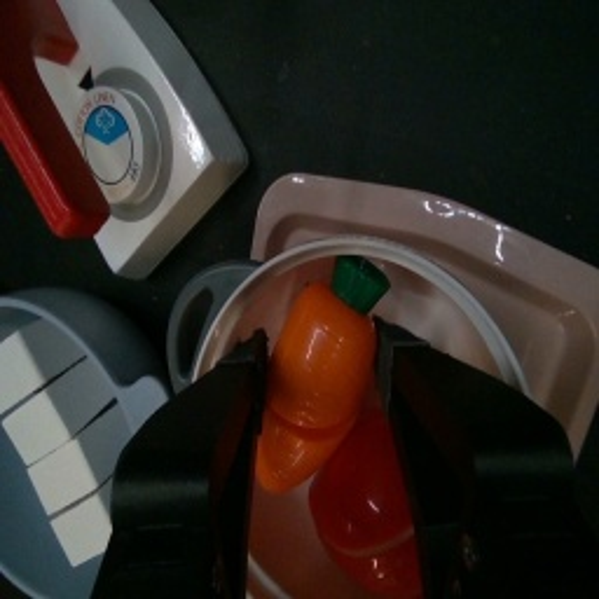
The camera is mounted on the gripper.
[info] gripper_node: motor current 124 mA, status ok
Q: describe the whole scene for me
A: a black two-jaw gripper reaches down over a round, light-rimmed pot, with an orange toy carrot between its jaws and a shiny red toy below it. the pot sits over a pink tray on a dark surface. a white toy iron with a red handle is at the top left, and a grey-blue container with white blocks is at the lower left.
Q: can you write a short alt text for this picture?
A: a black gripper closes around a toy vegetable above a round pot, with a toy iron and other containers nearby.
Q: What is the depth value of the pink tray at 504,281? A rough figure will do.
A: The depth is 0.16 metres.
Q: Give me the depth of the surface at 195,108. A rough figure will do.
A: I'd say 0.16 metres.
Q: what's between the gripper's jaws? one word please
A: carrot
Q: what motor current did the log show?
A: 124 mA
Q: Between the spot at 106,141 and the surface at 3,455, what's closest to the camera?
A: Looks like the spot at 106,141.
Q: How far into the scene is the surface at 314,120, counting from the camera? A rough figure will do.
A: Somewhere near 0.17 metres.
